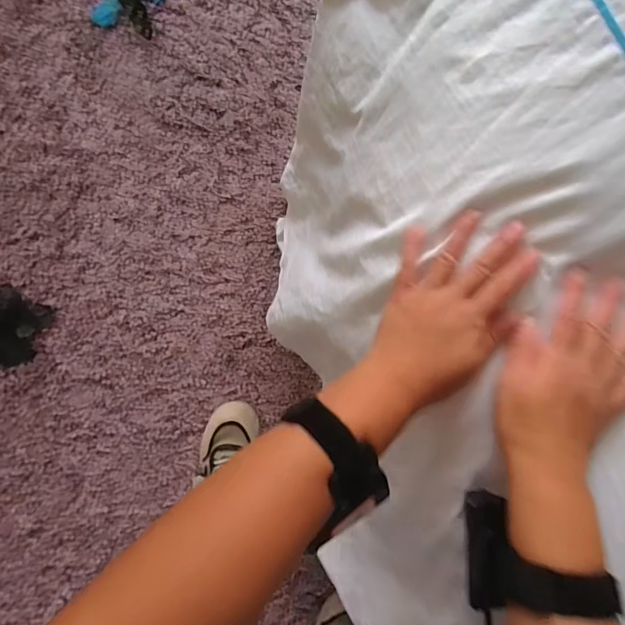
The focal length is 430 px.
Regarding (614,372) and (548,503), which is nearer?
(548,503)

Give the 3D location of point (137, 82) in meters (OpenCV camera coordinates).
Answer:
(-0.324, -0.434, 0.776)

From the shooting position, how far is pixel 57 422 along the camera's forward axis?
822 millimetres

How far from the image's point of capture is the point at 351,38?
0.436m

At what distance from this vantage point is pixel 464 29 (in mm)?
325

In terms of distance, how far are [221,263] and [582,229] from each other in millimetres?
633

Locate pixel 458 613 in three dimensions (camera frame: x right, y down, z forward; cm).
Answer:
(12.2, 24.3, 38.0)

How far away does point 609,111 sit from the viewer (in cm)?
28.6

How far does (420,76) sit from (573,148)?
14.6 centimetres

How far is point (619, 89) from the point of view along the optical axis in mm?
284

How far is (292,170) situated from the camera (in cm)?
69.9

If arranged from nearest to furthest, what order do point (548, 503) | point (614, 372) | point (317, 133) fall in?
1. point (548, 503)
2. point (614, 372)
3. point (317, 133)

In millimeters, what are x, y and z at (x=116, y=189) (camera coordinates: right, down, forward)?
(-358, -234, 795)

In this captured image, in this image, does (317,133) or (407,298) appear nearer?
(407,298)

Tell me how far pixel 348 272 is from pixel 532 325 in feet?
0.613

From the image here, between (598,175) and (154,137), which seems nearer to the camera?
(598,175)

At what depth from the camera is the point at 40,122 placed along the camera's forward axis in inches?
30.78

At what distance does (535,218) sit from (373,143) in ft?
0.592

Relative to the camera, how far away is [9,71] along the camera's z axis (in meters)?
0.772

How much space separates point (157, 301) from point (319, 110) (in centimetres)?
47.6

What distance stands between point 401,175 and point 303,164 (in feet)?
1.018

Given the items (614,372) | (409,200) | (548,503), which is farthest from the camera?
(409,200)

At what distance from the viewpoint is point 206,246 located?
809 millimetres
